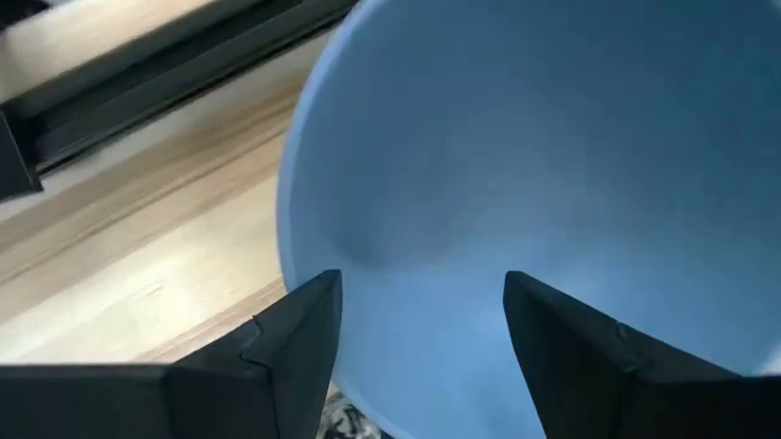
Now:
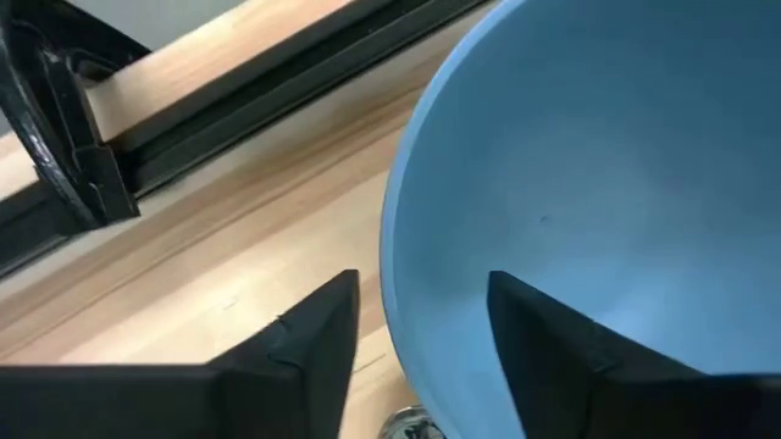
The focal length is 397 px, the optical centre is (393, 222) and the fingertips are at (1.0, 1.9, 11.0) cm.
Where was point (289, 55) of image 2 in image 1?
[209, 25]
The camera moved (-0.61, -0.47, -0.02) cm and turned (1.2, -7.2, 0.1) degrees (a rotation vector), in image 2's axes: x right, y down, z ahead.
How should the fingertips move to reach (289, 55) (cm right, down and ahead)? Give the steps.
In image 1: (209, 25)
Lens distortion: small, but the shift is too small to rely on once the turn is undone
Depth by eye ~ 13.0 cm
Right of the camera = (x - centre x) * depth / focal length = (289 - 393) * 13.0 / 397 = -3.4 cm
Down from the camera = (y - centre y) * depth / focal length = (55 - 222) * 13.0 / 397 = -5.5 cm
Offset = (right, down, depth) - fingertips = (-3.4, -5.5, 13.0) - (1.0, 1.9, 11.0) = (-4.4, -7.4, 2.0) cm
Would closing now pinch that exact spot? no
